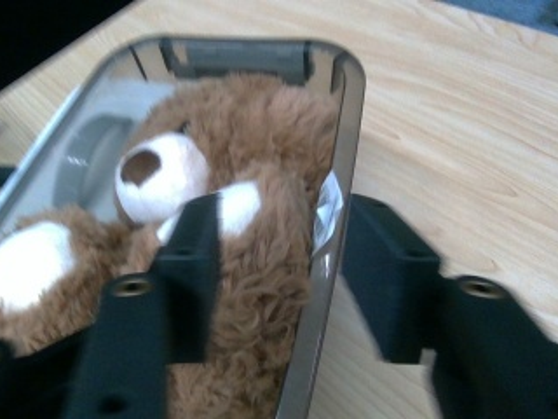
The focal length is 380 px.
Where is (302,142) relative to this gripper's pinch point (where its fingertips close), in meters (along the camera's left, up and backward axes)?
(-0.014, 0.046, -0.099)

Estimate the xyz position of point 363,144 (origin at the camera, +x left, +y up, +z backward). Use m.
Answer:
(-0.073, 0.057, -0.338)

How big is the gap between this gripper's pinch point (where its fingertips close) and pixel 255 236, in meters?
0.054

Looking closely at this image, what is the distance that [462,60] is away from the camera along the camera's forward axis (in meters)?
0.376

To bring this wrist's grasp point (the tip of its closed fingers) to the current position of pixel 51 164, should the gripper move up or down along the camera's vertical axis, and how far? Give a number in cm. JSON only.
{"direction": "up", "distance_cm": 3.3}

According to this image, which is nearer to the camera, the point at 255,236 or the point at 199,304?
the point at 199,304

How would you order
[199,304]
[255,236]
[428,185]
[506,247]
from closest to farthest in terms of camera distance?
1. [199,304]
2. [255,236]
3. [506,247]
4. [428,185]

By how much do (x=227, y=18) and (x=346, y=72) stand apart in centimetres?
31.0

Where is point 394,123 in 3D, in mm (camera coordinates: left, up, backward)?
(-102, 76, -346)

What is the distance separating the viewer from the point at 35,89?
428mm

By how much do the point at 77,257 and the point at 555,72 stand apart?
41.2 cm

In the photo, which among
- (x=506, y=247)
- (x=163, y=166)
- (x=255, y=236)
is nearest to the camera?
(x=255, y=236)

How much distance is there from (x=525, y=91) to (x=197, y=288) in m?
0.376

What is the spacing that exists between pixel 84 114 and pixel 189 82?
0.070 meters

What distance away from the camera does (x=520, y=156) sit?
31.7 centimetres

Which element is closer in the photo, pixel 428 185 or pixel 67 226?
pixel 67 226

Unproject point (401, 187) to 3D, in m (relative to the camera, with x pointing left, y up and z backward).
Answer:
(-0.097, 0.017, -0.313)

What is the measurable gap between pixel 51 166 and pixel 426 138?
288 mm

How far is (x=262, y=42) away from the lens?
22.2 cm

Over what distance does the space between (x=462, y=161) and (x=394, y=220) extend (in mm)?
259

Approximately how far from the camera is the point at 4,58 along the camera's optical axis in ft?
3.664

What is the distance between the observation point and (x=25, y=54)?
115.9 cm

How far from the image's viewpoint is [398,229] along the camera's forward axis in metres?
0.090

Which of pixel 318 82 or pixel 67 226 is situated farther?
pixel 318 82

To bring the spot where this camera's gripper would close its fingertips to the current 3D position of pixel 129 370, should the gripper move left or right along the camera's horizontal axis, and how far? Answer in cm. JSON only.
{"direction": "left", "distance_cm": 1.9}

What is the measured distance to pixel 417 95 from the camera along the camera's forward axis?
1.183 ft

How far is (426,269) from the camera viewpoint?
0.078 m
